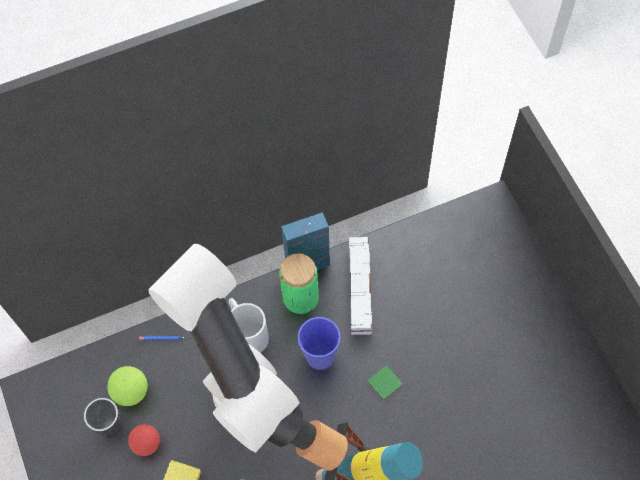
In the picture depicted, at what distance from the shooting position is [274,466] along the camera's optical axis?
200.8 cm

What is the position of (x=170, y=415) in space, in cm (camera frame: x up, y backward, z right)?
(-35.4, -205.7, -30.1)

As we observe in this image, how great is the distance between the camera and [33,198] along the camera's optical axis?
2.19 m

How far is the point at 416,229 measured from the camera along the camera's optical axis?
7.293 feet

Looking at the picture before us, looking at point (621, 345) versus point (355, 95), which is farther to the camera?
point (355, 95)

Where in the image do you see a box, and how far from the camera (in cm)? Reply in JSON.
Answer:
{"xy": [360, 286], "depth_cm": 212.5}

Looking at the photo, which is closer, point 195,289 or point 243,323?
point 195,289

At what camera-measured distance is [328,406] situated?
2057 mm

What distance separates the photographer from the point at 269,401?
5.362ft

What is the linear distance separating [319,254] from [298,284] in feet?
0.43

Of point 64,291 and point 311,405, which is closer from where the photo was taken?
point 311,405

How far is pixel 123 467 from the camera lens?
2014 mm

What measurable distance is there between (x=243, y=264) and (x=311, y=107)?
26.79 inches

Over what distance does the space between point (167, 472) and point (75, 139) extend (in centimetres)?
69.0

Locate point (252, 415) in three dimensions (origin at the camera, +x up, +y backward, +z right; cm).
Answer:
(-27.9, -162.3, -10.7)

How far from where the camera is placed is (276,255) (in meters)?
2.87

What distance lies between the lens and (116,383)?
2015 millimetres

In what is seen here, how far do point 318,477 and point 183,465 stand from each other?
29.6 centimetres
